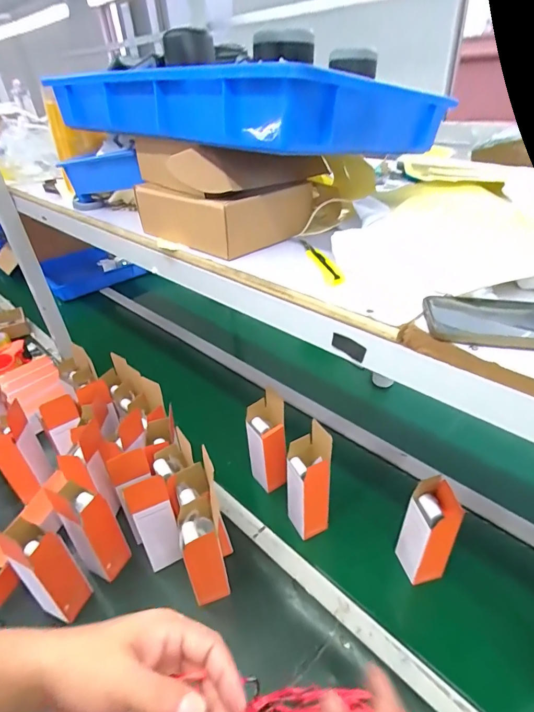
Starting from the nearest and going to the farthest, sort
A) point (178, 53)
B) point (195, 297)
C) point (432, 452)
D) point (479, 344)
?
point (479, 344), point (178, 53), point (432, 452), point (195, 297)

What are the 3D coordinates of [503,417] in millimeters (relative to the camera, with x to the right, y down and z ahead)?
(196, 51, 327)

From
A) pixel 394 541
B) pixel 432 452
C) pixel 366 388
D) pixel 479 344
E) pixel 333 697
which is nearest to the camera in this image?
pixel 479 344

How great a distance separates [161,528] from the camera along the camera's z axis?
679 millimetres

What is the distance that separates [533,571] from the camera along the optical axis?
683 mm

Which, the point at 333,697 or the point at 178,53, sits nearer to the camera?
the point at 333,697

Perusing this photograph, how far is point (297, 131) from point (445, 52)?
2.233m

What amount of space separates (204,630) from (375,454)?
2.254 feet

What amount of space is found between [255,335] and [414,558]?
1.509 m

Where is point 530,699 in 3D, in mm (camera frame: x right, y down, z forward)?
(371, 482, 556)

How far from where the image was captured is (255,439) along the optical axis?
0.808 m

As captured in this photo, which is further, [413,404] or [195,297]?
[195,297]

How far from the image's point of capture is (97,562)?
2.279 ft

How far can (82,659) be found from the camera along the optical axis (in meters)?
0.272

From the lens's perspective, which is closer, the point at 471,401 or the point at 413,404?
the point at 471,401

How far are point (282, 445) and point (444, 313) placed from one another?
1.630 ft

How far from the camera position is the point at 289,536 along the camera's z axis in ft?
2.625

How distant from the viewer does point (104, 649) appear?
27.3 centimetres

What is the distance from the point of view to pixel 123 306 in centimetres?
167.6

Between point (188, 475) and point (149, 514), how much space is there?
8.7cm

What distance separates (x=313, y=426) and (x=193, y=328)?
124.2 cm

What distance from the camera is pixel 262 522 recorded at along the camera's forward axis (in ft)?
2.676

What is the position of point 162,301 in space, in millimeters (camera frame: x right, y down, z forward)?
(-502, -263, 1902)
